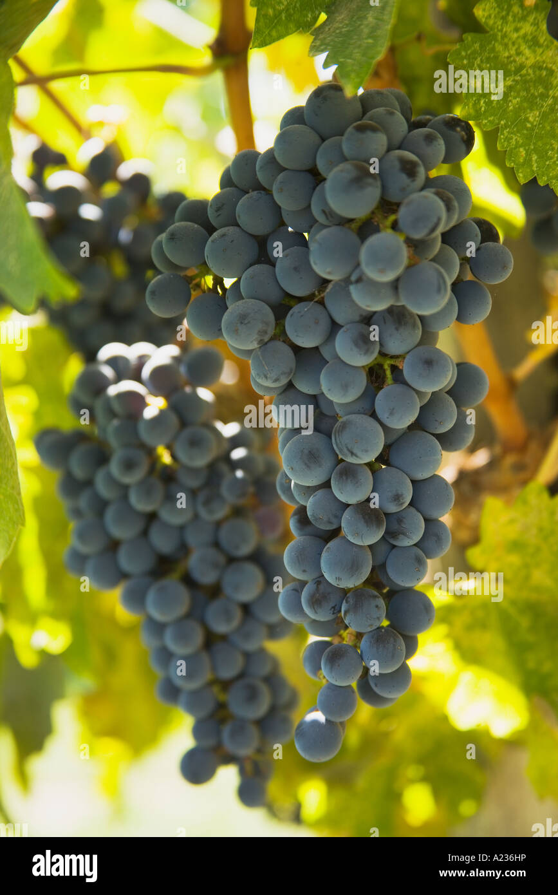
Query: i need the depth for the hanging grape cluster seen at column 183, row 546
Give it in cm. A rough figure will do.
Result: 43 centimetres
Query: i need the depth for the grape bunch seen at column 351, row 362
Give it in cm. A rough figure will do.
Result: 30 centimetres
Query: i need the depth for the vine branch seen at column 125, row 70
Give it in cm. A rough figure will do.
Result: 43 centimetres
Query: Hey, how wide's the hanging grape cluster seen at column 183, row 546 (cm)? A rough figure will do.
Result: 8 centimetres
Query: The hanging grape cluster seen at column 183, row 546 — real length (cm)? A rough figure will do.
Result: 19 centimetres
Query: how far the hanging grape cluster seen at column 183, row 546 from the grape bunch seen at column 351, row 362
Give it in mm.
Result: 156 millimetres
